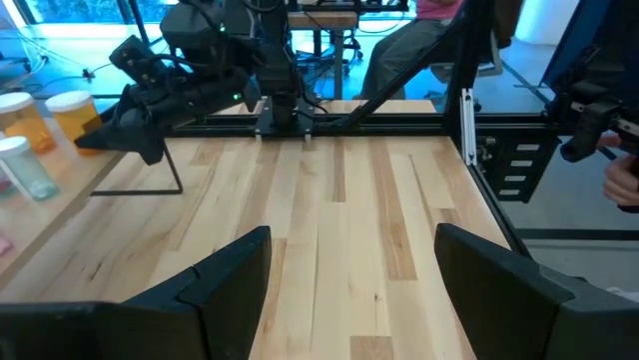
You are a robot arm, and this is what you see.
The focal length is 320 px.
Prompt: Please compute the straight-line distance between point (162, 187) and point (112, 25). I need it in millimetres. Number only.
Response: 4720

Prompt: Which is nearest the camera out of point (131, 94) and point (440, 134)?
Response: point (131, 94)

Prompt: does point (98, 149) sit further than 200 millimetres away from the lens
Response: Yes.

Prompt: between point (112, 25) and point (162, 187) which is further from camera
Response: point (112, 25)

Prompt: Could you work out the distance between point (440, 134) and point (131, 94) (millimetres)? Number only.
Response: 584

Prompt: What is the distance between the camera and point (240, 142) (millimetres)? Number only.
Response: 699

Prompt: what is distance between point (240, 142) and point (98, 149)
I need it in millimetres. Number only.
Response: 331

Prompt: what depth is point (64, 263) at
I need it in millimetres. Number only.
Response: 449

